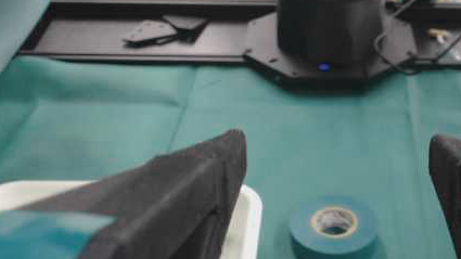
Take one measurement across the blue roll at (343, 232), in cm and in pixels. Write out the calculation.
True span ~ 6.7 cm
Edges: (291, 232), (376, 232)
Span in the image = 376 - 291 = 85 px
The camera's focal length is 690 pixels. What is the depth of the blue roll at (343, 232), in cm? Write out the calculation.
Distance = focal length * true span / span in the image = 690 * 6.7 / 85 = 54.4 cm
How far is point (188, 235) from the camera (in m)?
0.119
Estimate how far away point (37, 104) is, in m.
0.750
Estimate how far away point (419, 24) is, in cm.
95.0
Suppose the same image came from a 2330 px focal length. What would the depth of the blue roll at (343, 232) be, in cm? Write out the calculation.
Distance = focal length * true span / span in the image = 2330 * 6.7 / 85 = 183.7 cm
